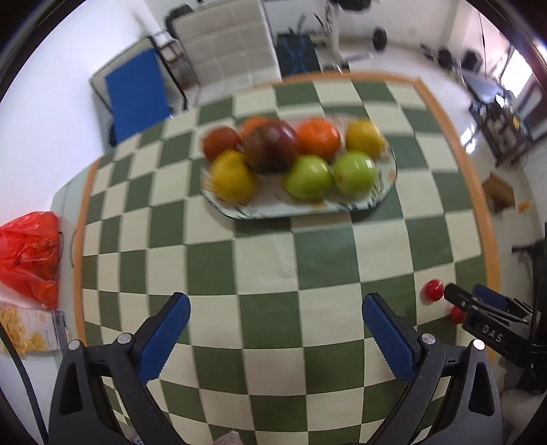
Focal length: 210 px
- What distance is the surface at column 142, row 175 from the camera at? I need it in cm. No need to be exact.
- 34 cm.
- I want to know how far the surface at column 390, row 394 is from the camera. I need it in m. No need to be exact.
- 0.19 m.
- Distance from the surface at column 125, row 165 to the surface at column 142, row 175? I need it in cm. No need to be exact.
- 8 cm.
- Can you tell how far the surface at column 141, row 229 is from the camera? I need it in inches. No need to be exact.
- 12 in.
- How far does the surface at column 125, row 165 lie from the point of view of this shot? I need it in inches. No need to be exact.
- 14 in.
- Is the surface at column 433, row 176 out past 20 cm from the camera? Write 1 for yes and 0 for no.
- 1
